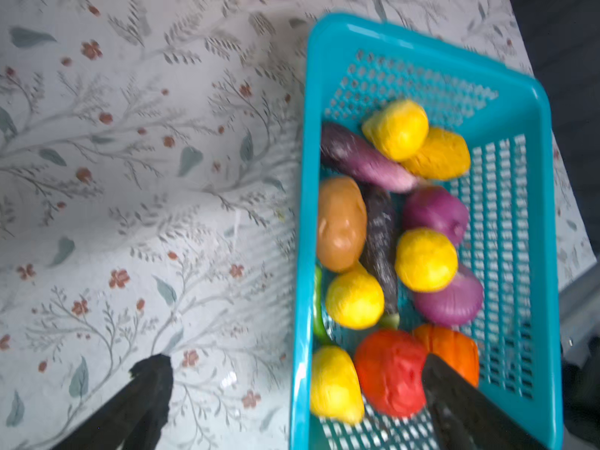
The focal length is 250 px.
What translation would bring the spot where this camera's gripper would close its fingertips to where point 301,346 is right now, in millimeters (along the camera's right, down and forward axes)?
(4, 24, 74)

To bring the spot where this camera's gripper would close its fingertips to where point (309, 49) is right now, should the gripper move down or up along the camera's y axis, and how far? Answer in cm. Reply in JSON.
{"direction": "up", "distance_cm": 17.3}

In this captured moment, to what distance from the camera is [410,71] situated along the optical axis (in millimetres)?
231

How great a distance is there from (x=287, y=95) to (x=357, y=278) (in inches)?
8.08

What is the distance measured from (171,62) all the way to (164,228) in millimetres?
157

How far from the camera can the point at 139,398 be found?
7.4 centimetres

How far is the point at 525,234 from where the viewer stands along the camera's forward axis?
0.869 feet

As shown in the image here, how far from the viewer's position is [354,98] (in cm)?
26.1

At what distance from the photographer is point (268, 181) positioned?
27.6 centimetres

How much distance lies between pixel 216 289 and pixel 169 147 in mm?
140

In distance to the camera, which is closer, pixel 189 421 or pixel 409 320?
pixel 189 421

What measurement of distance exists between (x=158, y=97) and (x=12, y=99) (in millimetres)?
113

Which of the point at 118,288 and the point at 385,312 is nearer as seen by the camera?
the point at 118,288

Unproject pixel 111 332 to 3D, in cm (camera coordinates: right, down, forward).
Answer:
(-16.9, 9.1, 22.4)

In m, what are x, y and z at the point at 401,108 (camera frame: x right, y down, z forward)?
(0.098, -0.106, 0.248)

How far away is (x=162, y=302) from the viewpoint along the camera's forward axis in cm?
23.8

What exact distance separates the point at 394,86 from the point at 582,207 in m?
0.50

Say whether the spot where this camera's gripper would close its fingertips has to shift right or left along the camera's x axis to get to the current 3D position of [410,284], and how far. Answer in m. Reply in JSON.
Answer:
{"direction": "right", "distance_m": 0.110}

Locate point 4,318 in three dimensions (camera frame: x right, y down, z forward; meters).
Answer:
(-0.242, 0.072, 0.201)

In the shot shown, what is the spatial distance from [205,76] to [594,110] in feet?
1.99

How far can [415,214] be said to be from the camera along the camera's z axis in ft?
0.90

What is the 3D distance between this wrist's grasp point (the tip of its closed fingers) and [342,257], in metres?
0.16

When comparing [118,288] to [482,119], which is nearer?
[118,288]

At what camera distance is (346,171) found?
0.27 meters

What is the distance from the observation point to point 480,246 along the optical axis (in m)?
0.29
